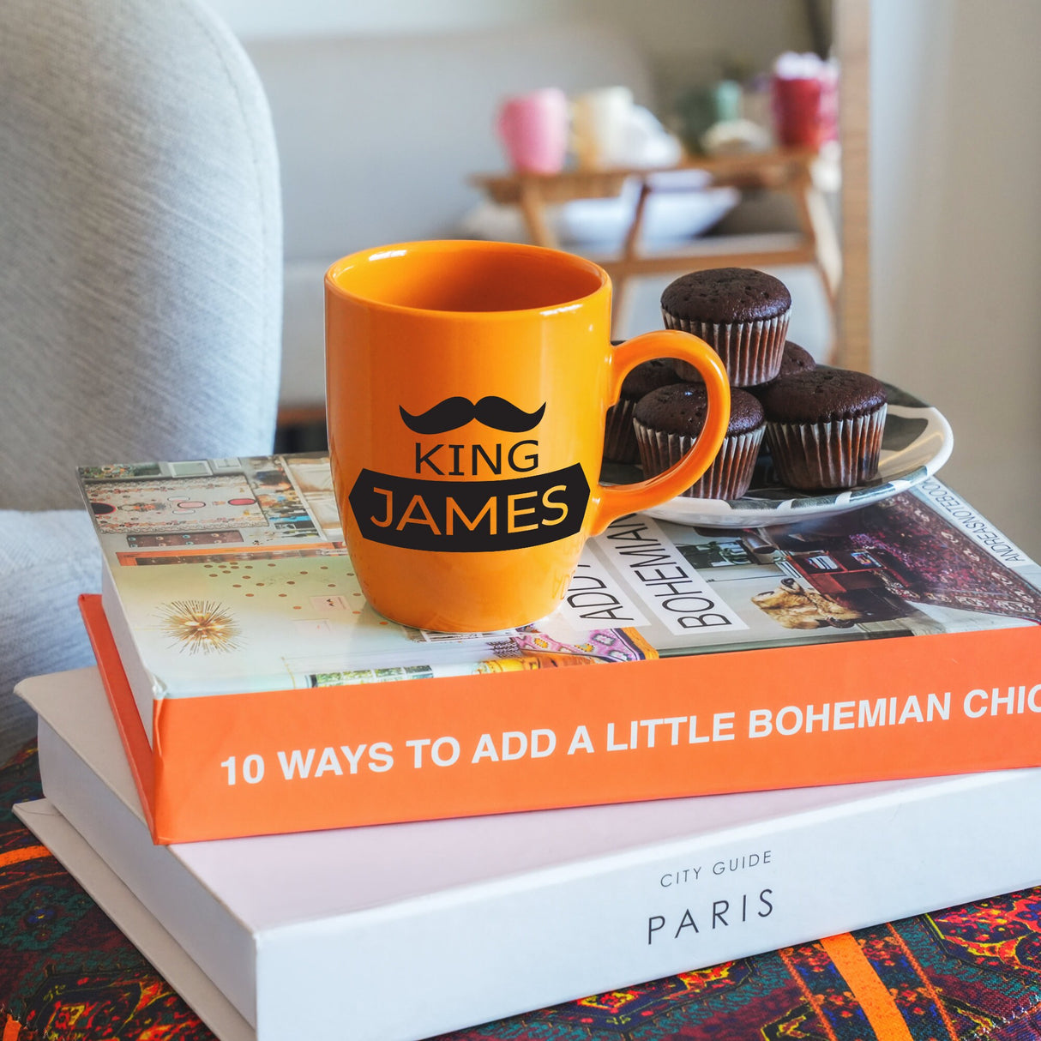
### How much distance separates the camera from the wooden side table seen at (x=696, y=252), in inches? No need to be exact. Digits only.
79

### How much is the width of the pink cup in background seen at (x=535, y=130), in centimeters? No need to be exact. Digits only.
8

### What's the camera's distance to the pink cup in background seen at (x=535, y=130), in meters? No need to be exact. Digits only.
2.09

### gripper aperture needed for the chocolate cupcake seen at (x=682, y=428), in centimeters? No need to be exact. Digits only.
4

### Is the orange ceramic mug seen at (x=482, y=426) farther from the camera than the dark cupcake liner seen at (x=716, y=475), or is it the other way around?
dark cupcake liner

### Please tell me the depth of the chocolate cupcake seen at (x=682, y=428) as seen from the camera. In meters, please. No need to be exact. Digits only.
0.61

